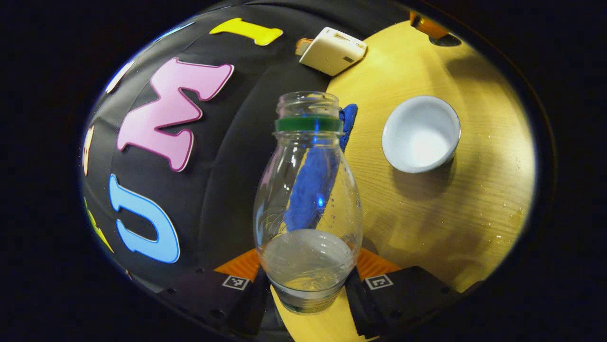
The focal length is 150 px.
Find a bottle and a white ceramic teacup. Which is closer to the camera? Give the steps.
Bottle: at (306, 210), depth ≈ 6.8 cm
White ceramic teacup: at (422, 131), depth ≈ 12.3 cm
Compare the depths: 6.8 < 12.3
Closer: bottle
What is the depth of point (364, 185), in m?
0.204
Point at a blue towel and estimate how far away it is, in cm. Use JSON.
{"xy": [313, 186], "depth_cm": 6.8}
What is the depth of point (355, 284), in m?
0.064
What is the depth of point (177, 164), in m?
0.291
